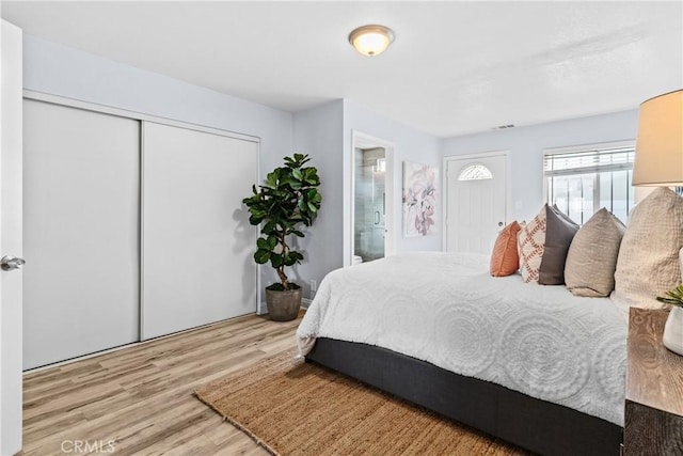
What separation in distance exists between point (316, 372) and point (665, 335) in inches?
78.1

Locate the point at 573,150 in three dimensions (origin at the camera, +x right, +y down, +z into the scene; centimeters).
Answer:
(301, -101, 448)

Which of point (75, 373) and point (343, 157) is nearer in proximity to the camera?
point (75, 373)

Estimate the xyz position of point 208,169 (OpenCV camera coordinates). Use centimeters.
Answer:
(-133, -59, 346)

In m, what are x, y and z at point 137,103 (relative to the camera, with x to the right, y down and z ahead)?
(-1.74, -1.06, 2.94)

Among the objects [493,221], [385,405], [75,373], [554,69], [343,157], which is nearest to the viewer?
[385,405]

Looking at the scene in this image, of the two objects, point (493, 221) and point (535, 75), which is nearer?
point (535, 75)

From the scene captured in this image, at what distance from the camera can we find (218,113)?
3.51 meters

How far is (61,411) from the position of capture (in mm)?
1970

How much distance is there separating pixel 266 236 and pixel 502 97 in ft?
9.84

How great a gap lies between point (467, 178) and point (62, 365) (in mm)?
5317

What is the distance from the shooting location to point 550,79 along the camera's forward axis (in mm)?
3188

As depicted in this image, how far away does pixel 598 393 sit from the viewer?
4.47 ft

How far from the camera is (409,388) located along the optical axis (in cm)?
197

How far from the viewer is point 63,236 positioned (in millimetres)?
2596

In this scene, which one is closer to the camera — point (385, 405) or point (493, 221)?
point (385, 405)

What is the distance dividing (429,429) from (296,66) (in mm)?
2788

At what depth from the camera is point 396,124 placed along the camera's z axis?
15.2ft

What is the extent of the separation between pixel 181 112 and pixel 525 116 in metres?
4.03

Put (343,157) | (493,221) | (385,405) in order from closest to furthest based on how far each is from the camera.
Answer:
(385,405) → (343,157) → (493,221)

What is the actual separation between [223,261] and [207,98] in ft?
5.39

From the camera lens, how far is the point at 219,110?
352 centimetres

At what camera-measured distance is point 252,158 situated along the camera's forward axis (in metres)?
3.84
